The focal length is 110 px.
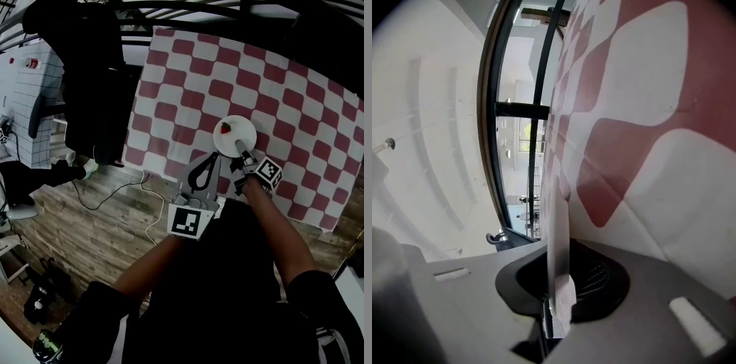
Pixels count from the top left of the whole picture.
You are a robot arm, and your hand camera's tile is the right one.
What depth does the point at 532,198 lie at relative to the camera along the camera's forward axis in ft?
2.172

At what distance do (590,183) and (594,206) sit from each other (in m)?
0.023

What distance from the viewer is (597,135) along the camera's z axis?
0.091m

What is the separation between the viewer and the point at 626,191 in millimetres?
60

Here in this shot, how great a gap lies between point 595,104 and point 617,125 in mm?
43

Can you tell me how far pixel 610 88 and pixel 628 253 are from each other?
0.442ft

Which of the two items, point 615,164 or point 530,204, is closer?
point 615,164

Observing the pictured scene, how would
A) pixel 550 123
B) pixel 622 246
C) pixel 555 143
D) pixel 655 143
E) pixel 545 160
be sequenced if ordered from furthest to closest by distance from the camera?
pixel 545 160, pixel 550 123, pixel 555 143, pixel 622 246, pixel 655 143

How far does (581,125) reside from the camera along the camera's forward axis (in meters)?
0.119

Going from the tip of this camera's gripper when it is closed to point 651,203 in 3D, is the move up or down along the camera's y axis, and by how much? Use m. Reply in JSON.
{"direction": "up", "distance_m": 0.044}

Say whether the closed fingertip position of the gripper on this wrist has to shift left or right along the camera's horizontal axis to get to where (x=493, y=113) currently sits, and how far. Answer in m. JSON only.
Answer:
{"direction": "left", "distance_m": 0.247}

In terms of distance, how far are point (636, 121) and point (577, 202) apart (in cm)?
10.2

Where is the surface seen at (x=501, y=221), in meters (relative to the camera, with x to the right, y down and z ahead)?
(-0.373, 0.280, 0.709)

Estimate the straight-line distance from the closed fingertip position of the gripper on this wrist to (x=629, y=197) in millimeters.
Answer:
78

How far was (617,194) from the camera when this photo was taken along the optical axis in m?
0.068

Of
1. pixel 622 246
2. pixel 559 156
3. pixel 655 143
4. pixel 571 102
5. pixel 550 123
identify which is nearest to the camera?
pixel 655 143

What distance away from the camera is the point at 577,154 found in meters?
0.132

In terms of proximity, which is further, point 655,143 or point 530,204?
point 530,204

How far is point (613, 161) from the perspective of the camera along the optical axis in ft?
0.238

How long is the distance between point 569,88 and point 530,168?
435 millimetres

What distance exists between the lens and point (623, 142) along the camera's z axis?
63 mm

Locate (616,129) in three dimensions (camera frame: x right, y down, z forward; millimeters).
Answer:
(45, -40, 67)

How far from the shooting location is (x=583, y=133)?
4.45 inches

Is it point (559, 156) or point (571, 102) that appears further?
point (559, 156)

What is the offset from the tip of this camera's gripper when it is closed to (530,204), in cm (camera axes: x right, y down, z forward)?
(-16.1, 9.0, 58.7)

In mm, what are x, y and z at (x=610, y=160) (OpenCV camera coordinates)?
(43, -16, 76)

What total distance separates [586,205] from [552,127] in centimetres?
23.7
